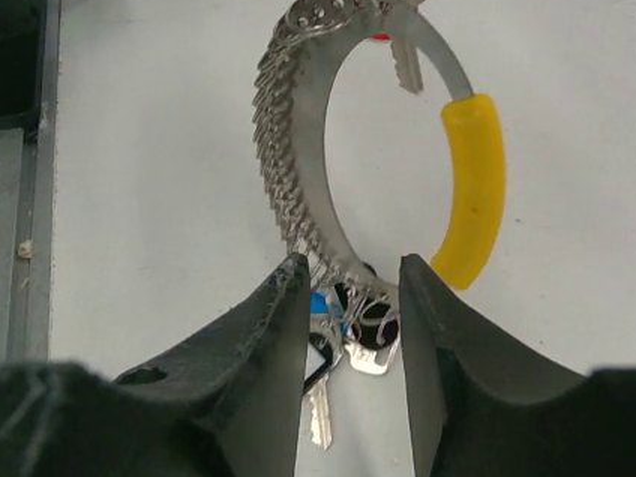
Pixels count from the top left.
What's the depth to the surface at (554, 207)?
Roughly 13.5 inches.
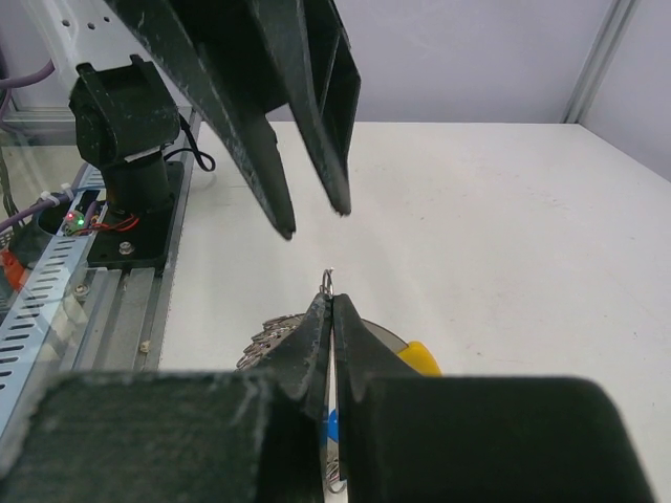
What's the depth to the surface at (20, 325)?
Roughly 12.8 inches.
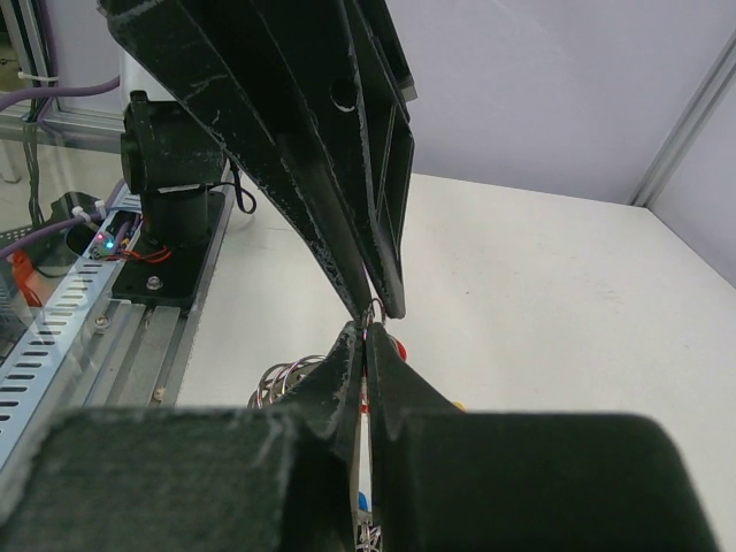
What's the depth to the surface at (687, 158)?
Roughly 30.0 inches.
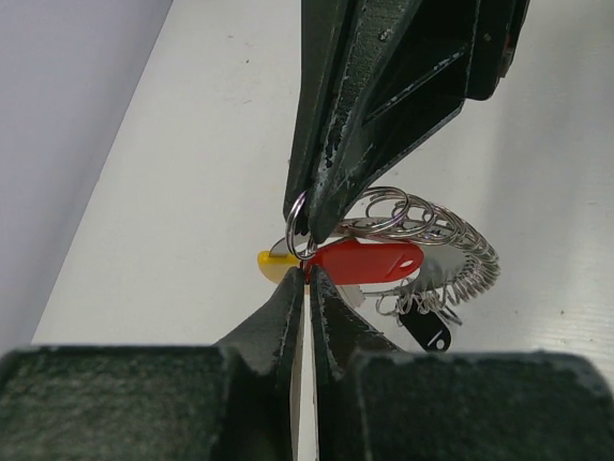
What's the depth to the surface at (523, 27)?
Roughly 14.9 inches.
